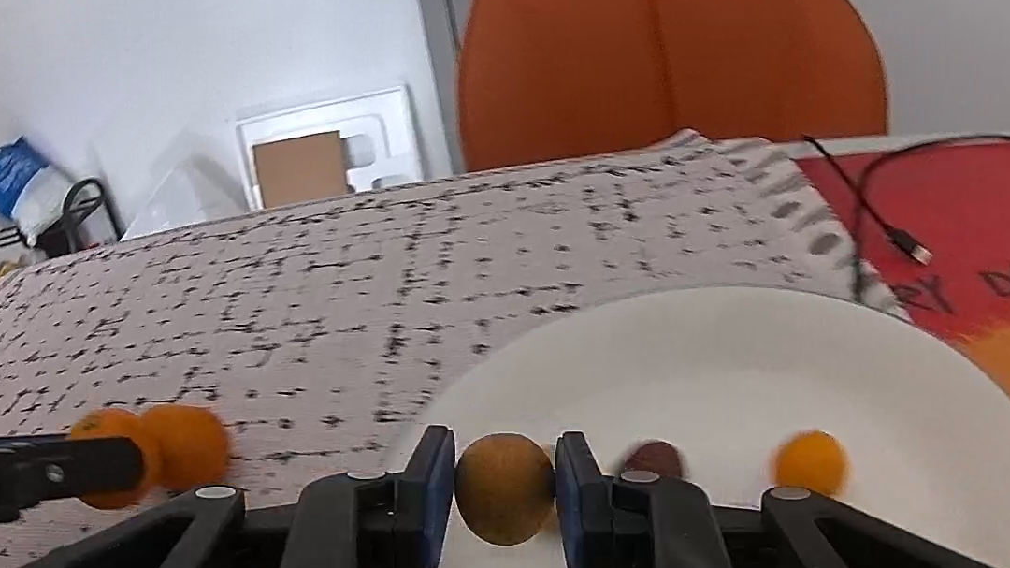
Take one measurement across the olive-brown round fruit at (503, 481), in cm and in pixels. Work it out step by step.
Real size: about 2.1 cm
Edges: (502, 433), (506, 545)
Size in the image = sqrt((506 - 502)^2 + (545 - 433)^2) = 112 px
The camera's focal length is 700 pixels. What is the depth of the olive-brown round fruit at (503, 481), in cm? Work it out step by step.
Depth = focal length * real size / size in the image = 700 * 2.1 / 112 = 13.1 cm
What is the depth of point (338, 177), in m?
1.71
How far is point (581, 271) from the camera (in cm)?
36.4
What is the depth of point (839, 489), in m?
0.20
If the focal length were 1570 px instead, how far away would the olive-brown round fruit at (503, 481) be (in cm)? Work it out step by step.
Depth = focal length * real size / size in the image = 1570 * 2.1 / 112 = 29.4 cm
